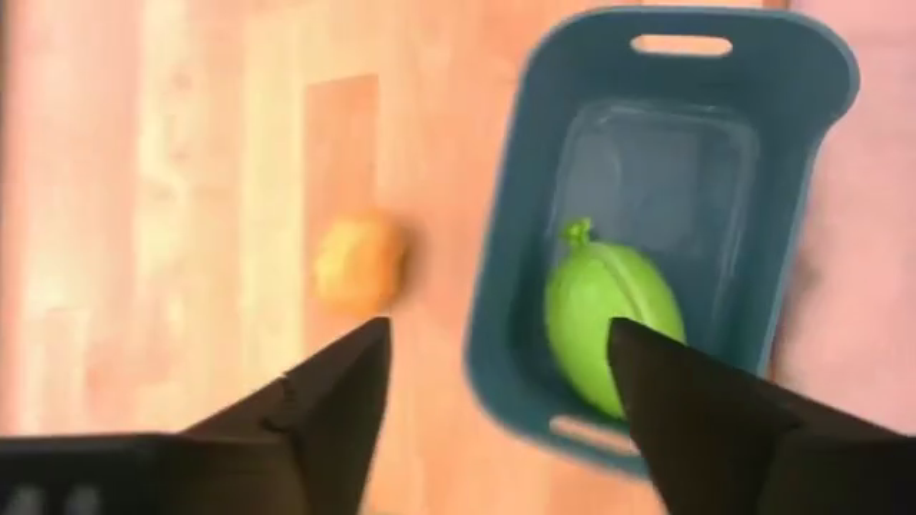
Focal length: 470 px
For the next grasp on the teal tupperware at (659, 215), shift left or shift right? right
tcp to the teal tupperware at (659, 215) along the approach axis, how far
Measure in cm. about 9.6 centimeters
